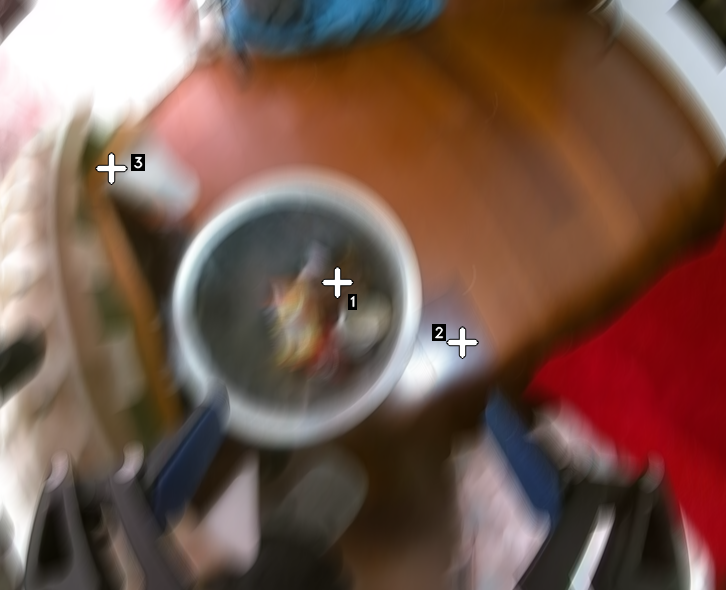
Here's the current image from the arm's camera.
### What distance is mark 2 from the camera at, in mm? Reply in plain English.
I'd estimate 517 mm.

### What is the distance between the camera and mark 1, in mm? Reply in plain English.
Approximately 428 mm.

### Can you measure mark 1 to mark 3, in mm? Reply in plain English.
Straight line: 444 mm.

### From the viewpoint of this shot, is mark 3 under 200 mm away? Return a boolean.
false

